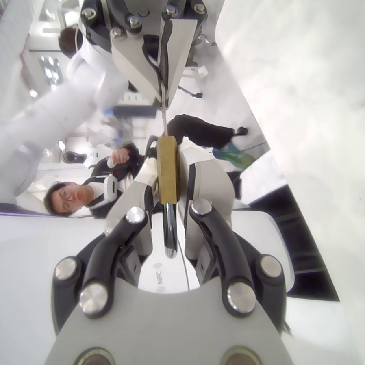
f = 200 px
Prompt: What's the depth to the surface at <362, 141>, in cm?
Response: Approx. 18.3 centimetres.

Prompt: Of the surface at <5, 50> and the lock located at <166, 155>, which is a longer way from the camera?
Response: The surface at <5, 50>.

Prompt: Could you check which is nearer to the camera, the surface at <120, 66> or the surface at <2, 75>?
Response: The surface at <120, 66>.

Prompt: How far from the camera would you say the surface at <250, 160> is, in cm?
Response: Approx. 122.6 centimetres.

